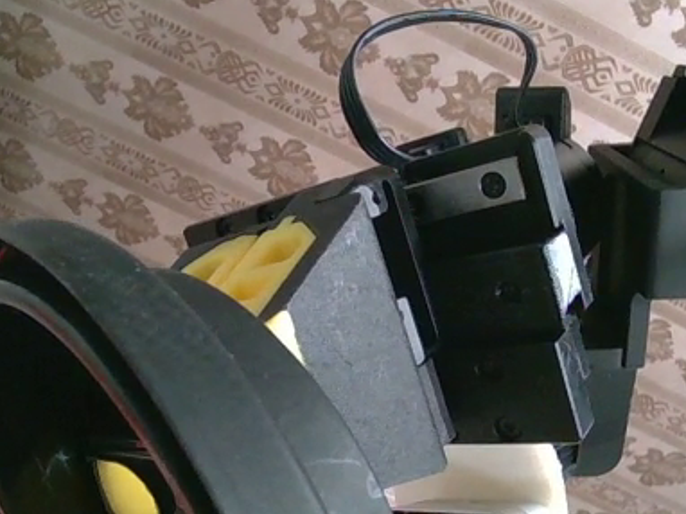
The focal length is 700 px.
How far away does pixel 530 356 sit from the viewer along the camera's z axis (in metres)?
0.152

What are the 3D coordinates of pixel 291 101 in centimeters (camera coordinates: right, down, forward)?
(-4.8, -14.3, 65.9)

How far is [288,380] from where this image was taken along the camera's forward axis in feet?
0.252

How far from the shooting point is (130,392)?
0.067 meters

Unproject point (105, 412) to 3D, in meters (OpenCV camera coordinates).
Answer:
(-0.044, 0.029, 0.127)

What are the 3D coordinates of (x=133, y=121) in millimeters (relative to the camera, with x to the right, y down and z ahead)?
(-208, -134, 702)

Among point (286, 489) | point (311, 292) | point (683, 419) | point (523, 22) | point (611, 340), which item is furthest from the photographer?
point (683, 419)

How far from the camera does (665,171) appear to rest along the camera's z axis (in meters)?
0.227

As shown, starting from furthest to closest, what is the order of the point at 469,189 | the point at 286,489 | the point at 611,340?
1. the point at 611,340
2. the point at 469,189
3. the point at 286,489

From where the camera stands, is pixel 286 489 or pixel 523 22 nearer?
pixel 286 489

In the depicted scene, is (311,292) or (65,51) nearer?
(311,292)

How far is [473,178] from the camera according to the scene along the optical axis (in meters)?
0.159

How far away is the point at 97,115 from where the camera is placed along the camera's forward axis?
2.315 feet

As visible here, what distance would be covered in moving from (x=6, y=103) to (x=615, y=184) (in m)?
0.662

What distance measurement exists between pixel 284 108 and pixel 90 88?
19.6 cm

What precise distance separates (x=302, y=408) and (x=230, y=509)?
0.054 ft

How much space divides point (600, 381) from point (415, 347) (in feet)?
0.411

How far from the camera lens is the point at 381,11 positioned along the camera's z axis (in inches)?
23.59

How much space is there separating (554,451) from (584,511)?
0.731m

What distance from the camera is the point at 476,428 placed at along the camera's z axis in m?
0.164

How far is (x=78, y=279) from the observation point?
0.075 metres

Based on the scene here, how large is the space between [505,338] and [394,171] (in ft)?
0.148
